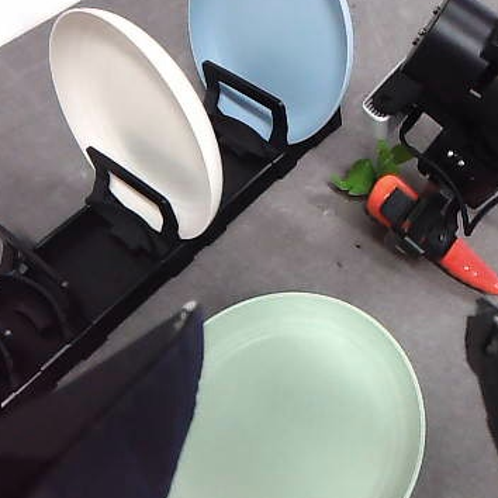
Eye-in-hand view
gripper line-up move for the green plate at (x=293, y=411): 3.3 cm to the left, 24.5 cm down
the carrot at (x=471, y=267) left/right of gripper: right
the carrot at (x=471, y=267) range from camera: 52.2 cm
